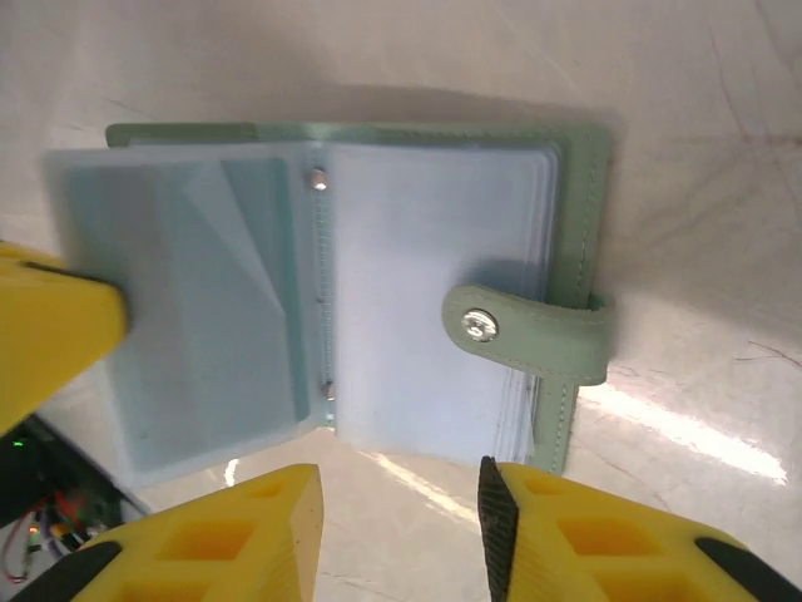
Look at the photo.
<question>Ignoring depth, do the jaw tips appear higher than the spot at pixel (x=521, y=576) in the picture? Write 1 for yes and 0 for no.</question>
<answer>1.</answer>
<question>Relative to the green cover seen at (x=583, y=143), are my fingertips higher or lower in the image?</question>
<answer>Lower.</answer>
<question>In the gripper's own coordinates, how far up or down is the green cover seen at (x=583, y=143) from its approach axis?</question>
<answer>5.4 centimeters up.</answer>
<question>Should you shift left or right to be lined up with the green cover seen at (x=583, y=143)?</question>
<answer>Right.</answer>
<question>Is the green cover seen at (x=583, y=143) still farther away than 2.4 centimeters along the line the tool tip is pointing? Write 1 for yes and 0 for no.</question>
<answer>1</answer>
